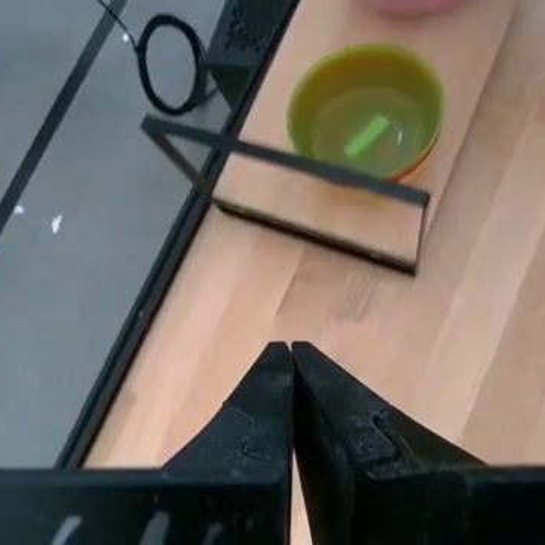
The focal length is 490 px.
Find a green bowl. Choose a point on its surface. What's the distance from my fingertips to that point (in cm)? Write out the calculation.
Where the fingertips would meet: pixel (295, 363), depth ≈ 11.0 cm
Green bowl: pixel (365, 112), depth ≈ 40.3 cm
Ahead = object depth - fingertip depth = 40.3 - 11.0 = 29.3 cm
Right of the fingertips ≈ 8.5 cm
Down from the fingertips ≈ -15.5 cm
Total distance = sqrt(ahead^2 + right^2 + down^2) = sqrt(29.3^2 + 8.5^2 + (-15.5)^2) = 34.2 cm
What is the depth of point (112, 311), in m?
1.46
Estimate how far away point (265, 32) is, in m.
0.86
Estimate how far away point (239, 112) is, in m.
0.50
